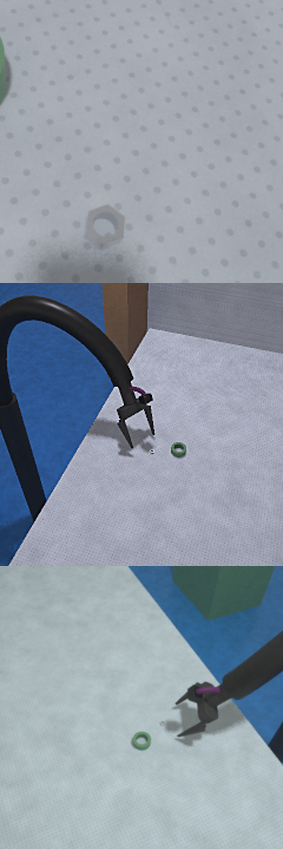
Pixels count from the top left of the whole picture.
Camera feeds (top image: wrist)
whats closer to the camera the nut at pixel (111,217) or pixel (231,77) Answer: The nut at pixel (111,217)
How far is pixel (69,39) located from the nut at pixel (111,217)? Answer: Approx. 0.085m
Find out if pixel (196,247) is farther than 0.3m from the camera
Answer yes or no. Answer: No
